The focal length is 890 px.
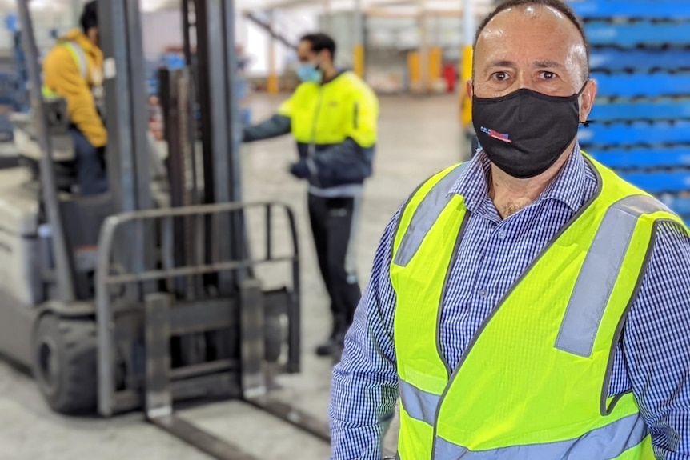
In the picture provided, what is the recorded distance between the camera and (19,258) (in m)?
4.98

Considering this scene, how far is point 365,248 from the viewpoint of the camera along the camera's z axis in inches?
328

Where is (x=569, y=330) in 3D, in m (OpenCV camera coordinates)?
(0.34, 0.15, 1.35)

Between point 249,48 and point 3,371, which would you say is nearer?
point 3,371

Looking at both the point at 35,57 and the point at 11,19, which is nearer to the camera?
the point at 35,57

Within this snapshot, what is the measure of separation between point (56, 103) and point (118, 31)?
1.96 ft

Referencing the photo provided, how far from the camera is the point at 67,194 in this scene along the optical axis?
204 inches

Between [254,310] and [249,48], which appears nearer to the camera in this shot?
[254,310]

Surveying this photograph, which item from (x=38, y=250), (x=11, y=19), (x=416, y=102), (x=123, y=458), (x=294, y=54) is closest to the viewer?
(x=123, y=458)

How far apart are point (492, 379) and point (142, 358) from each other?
348 centimetres

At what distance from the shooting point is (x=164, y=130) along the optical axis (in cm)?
478

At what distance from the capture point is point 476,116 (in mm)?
1604

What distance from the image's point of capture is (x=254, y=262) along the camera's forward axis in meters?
4.72

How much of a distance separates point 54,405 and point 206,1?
2263 millimetres

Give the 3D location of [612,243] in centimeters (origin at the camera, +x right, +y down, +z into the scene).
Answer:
(41, 2, 137)

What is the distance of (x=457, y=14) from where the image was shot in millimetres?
35969

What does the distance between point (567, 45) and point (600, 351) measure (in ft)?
1.67

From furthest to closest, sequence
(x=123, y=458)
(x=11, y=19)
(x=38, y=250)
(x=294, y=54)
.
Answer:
(x=294, y=54), (x=11, y=19), (x=38, y=250), (x=123, y=458)

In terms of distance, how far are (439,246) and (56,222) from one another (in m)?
3.52

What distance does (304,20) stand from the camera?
39062mm

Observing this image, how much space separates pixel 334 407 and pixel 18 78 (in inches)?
467

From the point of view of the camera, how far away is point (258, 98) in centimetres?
3064

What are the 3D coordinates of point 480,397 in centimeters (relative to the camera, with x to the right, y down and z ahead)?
(22, 27, 142)
